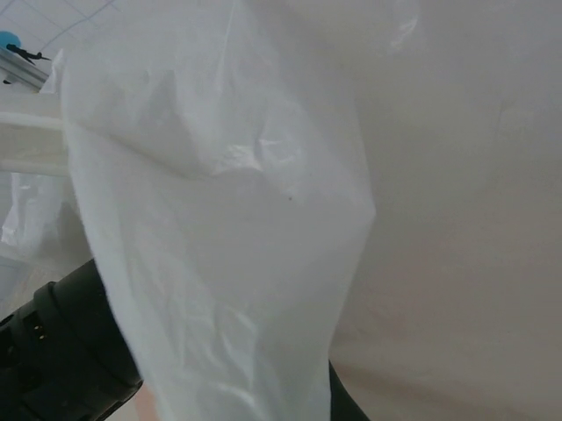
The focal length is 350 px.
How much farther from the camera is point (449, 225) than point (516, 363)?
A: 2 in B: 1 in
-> A
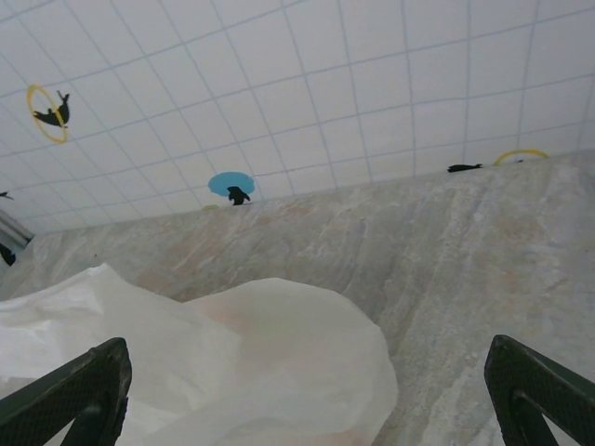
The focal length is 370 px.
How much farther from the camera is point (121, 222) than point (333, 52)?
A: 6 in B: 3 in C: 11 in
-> C
